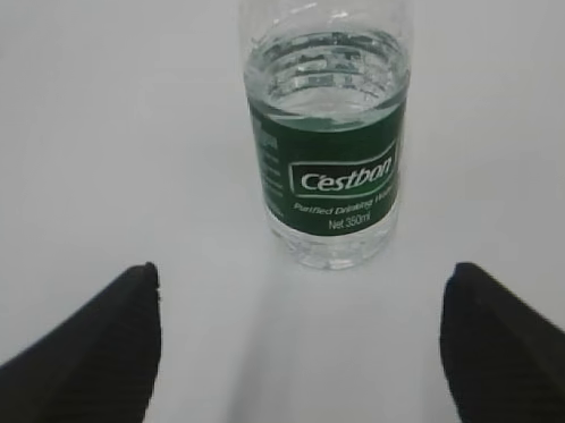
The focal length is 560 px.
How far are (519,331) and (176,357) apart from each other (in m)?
0.151

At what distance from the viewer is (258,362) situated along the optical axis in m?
0.209

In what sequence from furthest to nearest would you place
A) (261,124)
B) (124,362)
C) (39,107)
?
(39,107), (261,124), (124,362)

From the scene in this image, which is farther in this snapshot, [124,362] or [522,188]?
[522,188]

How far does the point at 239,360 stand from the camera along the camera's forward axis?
211mm

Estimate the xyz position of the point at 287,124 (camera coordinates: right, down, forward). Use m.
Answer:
(0.002, -0.027, 0.172)

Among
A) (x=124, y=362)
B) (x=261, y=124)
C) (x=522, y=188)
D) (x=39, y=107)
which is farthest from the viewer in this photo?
(x=39, y=107)

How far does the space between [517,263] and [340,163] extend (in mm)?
97

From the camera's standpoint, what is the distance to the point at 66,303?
23.6 cm

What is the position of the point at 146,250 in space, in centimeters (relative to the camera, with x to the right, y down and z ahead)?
(-6.0, 1.7, 25.2)

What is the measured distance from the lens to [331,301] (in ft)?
0.737

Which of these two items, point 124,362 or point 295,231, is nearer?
point 124,362

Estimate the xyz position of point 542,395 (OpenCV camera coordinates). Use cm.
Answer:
(3.5, 2.5, 7.7)

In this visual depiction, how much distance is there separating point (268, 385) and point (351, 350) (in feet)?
0.106

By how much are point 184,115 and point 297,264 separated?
128mm

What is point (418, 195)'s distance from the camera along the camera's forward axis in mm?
258

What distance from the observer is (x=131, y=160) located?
0.295 meters

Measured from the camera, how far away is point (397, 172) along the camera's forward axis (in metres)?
0.207

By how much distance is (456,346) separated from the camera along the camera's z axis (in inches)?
4.39

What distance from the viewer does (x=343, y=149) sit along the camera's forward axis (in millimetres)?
175

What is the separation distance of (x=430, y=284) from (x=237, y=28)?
237 mm

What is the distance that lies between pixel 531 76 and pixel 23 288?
0.282 m

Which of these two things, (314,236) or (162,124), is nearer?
(314,236)
